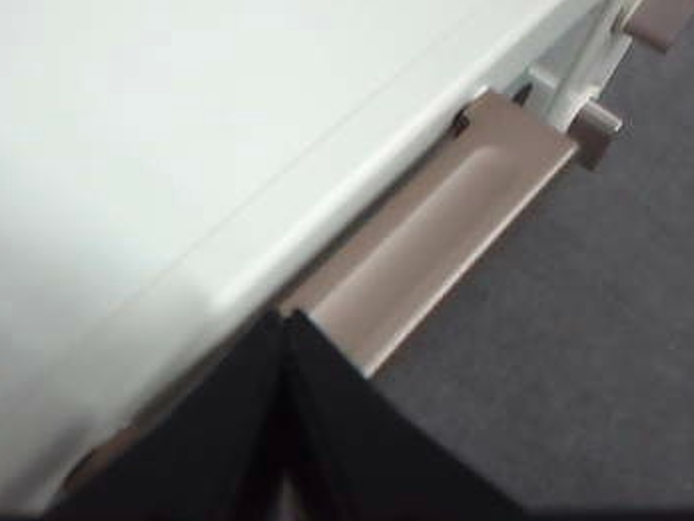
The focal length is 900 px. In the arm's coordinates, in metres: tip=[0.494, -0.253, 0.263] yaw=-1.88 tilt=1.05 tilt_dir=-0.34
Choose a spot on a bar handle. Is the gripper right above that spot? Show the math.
Bar handle: pixel (427, 240)
Going straight down, the gripper lands at: (277, 475)
Error right in the image ≈ 0.034 m
Error up in the image ≈ 0.056 m
Image right, in the arm's axes = (cos(yaw), sin(yaw)) = (cos(-1.88), sin(-1.88)) = (-0.304, -0.953)
Image up, in the arm's axes = (-sin(yaw), cos(yaw)) = (0.953, -0.304)
Move = error right × image right + error up × image up = 0.034 × (-0.304, -0.953) + 0.056 × (0.953, -0.304) = (0.043, -0.049) m
Goal = tip + move = (0.494, -0.253) + (0.043, -0.049) = (0.537, -0.302) m
Length of the move = √(0.043² + (-0.049)²) = 0.065 m
Lined up (within 0.02 m)? 0.065 ≥ 0.02, so no
